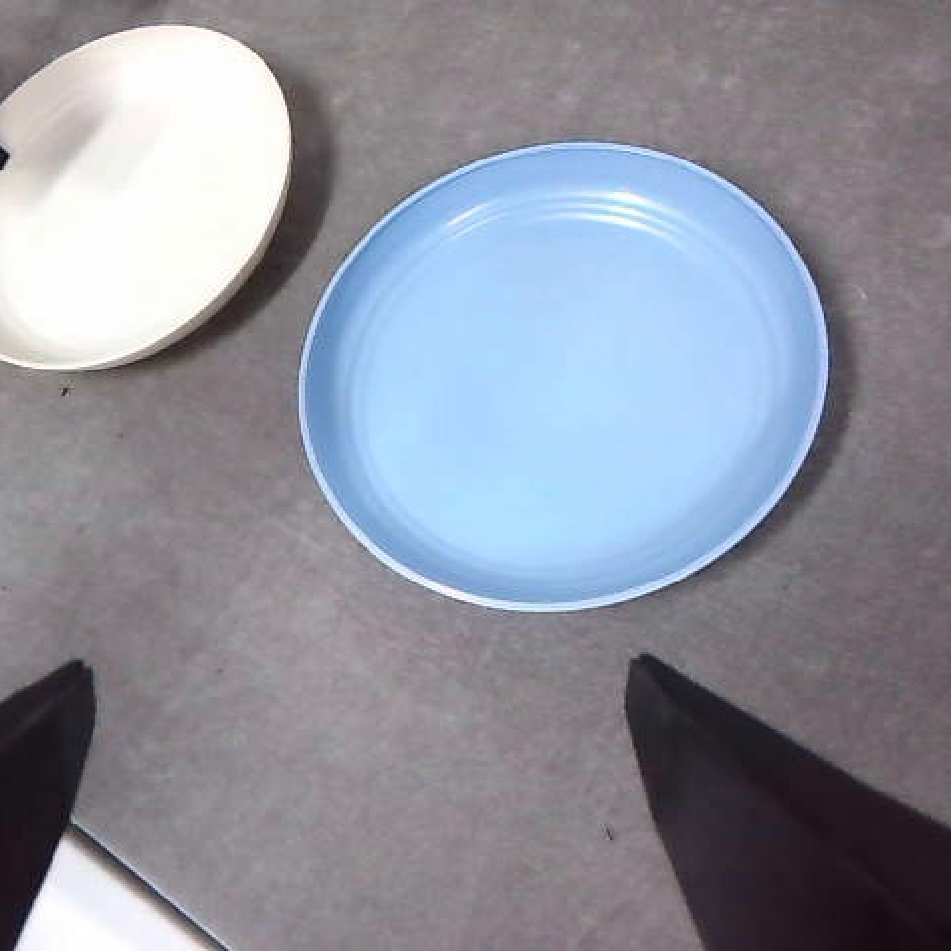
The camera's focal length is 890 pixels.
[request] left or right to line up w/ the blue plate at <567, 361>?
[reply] right
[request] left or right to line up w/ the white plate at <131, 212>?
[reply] left
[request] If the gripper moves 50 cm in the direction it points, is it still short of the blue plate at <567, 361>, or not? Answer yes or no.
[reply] No
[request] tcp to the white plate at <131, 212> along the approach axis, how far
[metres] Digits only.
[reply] 0.374
